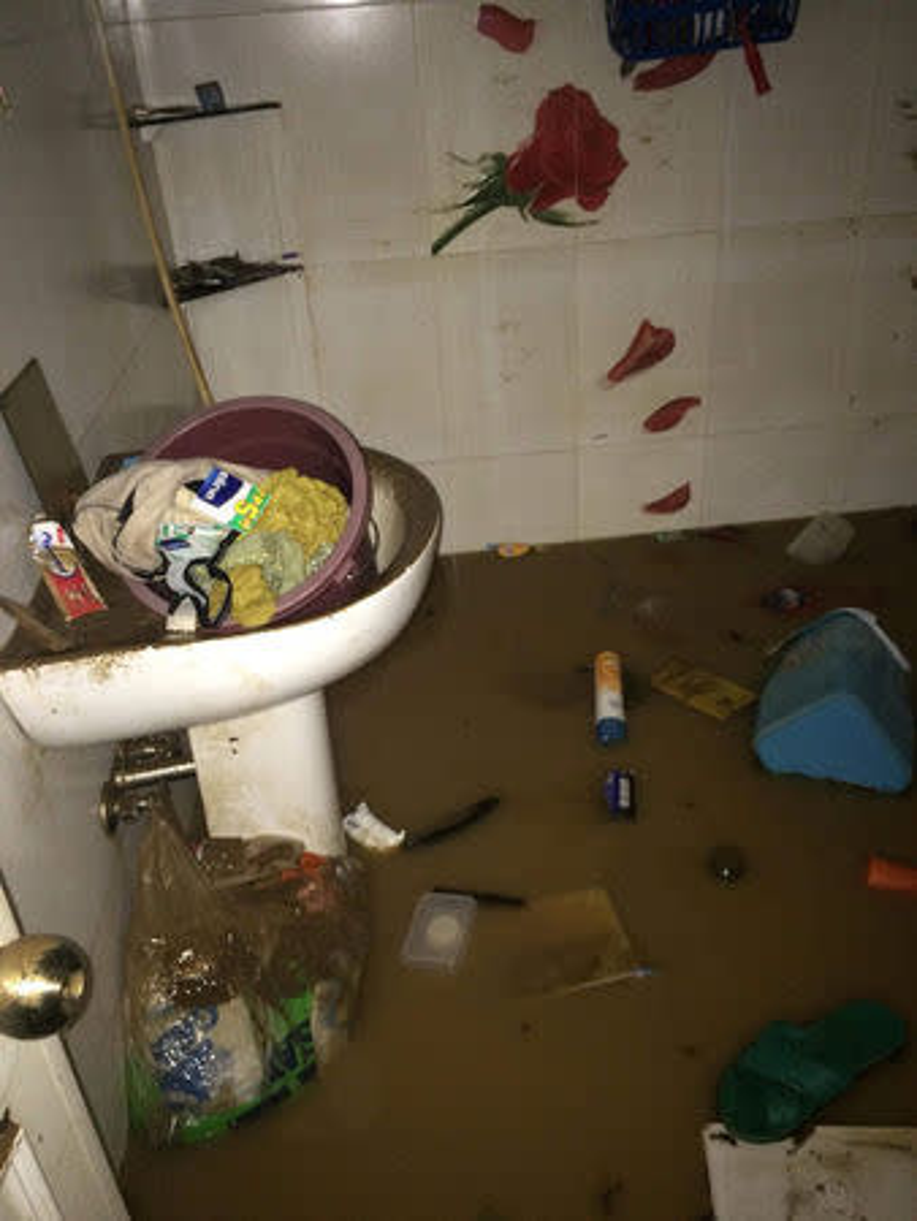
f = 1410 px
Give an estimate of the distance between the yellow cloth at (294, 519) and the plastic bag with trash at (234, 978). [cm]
About 60.5 cm.
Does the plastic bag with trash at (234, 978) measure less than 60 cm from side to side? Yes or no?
Yes.
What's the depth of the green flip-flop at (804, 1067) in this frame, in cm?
About 179.6 cm.
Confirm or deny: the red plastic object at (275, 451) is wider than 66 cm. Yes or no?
No.
